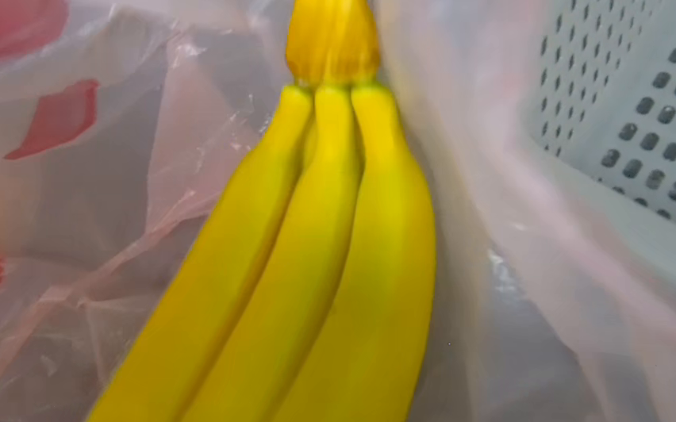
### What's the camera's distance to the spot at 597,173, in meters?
0.260 meters

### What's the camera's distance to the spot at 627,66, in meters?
0.266 meters

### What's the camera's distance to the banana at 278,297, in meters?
0.173 meters

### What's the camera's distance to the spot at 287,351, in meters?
0.164 meters

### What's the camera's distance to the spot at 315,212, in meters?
0.187 meters

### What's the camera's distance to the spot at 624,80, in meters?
0.268 meters

